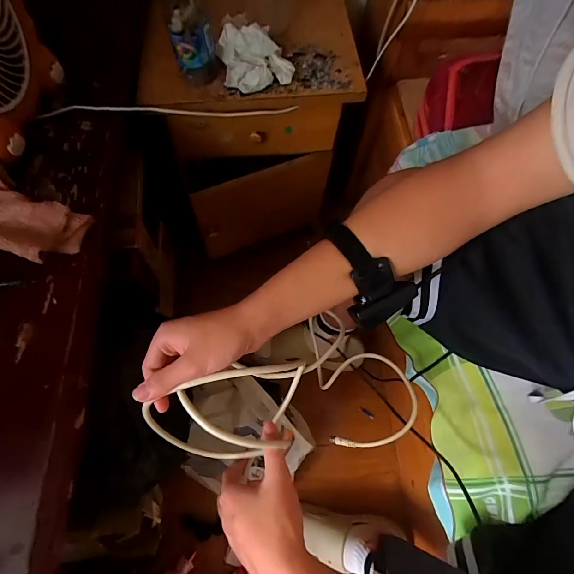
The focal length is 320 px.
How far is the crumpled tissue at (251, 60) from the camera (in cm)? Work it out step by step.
Edges: (221, 61), (290, 62)
Physical span ≈ 11.6 cm
Span in the image = √((290 − 221)² + (62 − 61)²) = 69 px
Depth = focal length × physical span / span in the image = 320 × 11.6 / 69 = 53.8 cm
